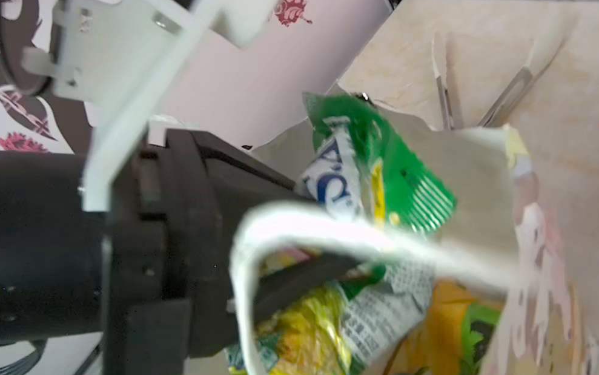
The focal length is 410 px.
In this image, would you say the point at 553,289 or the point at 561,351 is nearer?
the point at 553,289

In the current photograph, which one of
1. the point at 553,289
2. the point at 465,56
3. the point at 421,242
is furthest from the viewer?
the point at 465,56

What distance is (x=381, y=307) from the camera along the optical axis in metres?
0.16

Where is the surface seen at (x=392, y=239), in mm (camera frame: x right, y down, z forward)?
(33, 16, 141)

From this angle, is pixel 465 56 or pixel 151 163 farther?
pixel 465 56

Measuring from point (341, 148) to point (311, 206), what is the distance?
0.101 feet

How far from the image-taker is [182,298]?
0.386 feet

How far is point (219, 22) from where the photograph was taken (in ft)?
0.39

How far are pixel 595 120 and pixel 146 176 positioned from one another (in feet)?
1.49

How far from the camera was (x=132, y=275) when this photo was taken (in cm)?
10.4

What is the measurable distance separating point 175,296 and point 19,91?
21.64 inches

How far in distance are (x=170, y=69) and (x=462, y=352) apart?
0.28 m

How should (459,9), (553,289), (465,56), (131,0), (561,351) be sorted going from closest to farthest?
(131,0) → (553,289) → (561,351) → (465,56) → (459,9)

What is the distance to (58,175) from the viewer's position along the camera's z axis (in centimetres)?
12.9

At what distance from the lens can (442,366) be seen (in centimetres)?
32.4

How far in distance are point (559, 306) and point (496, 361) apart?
0.07 m

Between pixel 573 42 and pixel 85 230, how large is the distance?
550mm

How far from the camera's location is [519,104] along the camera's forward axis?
466 mm

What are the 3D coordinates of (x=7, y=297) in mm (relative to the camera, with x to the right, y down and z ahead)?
(-80, 28, 118)

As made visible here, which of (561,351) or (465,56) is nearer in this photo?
(561,351)

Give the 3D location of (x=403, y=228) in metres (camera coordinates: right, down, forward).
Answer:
(0.036, 0.013, 0.138)

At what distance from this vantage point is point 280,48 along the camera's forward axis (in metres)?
0.70

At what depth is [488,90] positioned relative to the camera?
1.651ft
